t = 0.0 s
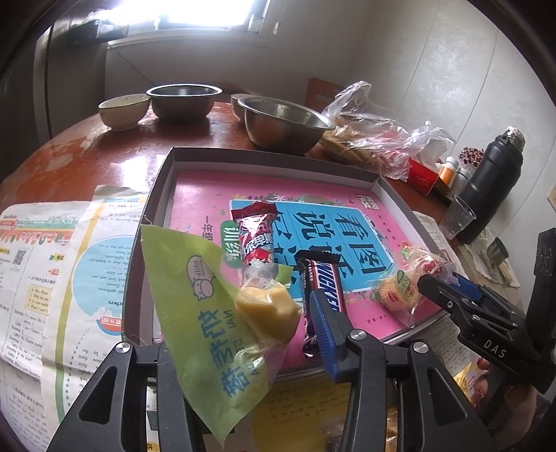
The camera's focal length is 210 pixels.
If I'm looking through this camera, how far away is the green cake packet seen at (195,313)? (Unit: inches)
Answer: approximately 2.8 in
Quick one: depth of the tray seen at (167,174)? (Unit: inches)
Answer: approximately 7.5 in
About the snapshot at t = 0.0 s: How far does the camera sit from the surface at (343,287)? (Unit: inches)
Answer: approximately 6.7 in
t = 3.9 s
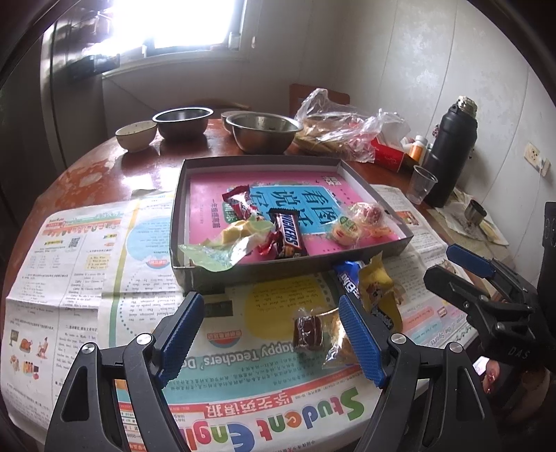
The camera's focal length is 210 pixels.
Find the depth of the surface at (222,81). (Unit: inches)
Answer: approximately 40.2 in
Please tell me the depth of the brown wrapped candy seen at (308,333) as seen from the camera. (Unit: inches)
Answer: approximately 6.4 in
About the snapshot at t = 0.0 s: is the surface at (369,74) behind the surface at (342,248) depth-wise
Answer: yes
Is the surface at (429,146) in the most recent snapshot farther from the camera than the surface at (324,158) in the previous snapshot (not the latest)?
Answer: yes
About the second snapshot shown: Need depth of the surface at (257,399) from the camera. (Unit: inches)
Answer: approximately 5.4 in
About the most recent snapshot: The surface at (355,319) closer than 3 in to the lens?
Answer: no
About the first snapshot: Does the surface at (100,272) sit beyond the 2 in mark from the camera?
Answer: yes
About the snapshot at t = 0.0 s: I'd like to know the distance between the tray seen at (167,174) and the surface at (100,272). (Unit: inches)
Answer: approximately 4.6 in
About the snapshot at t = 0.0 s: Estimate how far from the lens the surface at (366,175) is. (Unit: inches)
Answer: approximately 11.7 in
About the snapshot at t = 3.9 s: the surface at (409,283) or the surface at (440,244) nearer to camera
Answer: the surface at (409,283)
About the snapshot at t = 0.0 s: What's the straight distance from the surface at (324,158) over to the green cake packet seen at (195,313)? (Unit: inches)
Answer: approximately 14.8 in
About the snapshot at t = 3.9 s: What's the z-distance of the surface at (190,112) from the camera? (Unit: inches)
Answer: approximately 19.9 in
